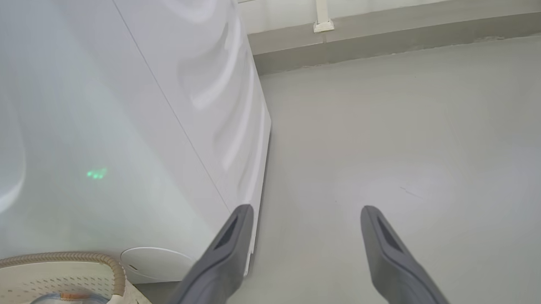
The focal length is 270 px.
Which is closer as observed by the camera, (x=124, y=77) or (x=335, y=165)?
(x=124, y=77)

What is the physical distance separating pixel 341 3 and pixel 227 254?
1.217m

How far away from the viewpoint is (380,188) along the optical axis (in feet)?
1.699

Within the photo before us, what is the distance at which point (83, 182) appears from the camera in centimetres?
28.2

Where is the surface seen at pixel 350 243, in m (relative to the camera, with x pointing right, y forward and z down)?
(0.135, 0.439, 0.156)

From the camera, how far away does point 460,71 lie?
30.62 inches

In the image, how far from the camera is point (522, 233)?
14.87 inches

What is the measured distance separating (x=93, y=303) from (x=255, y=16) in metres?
1.050

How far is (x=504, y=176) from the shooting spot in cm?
46.9

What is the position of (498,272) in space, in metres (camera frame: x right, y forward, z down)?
(0.335, 0.344, 0.175)

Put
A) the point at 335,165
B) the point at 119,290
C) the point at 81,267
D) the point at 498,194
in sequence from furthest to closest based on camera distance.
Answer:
the point at 335,165 → the point at 498,194 → the point at 81,267 → the point at 119,290

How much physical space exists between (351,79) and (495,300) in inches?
27.88

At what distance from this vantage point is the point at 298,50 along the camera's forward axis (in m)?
0.977

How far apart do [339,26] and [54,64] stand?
100.4cm

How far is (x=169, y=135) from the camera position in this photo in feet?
0.852

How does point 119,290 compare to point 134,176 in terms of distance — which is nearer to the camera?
point 134,176

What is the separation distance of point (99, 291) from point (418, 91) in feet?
2.766

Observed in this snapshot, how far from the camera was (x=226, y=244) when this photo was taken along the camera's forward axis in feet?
0.286

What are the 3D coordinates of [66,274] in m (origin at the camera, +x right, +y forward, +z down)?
(-0.296, 0.395, 0.176)

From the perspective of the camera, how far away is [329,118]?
0.739m

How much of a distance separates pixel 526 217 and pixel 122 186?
58.9cm

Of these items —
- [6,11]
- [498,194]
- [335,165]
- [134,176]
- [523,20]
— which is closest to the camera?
[6,11]

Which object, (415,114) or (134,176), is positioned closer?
(134,176)
